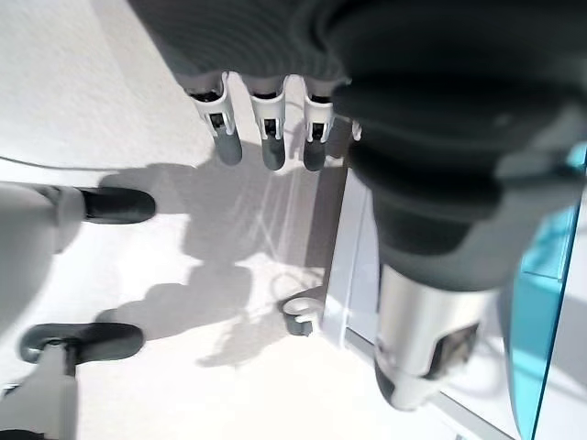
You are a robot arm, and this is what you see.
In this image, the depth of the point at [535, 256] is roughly 30.8 centimetres.
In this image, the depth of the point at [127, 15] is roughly 60.1 centimetres.
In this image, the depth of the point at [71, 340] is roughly 54.7 centimetres.
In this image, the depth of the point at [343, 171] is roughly 80.5 centimetres.
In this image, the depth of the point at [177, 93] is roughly 64.8 centimetres.
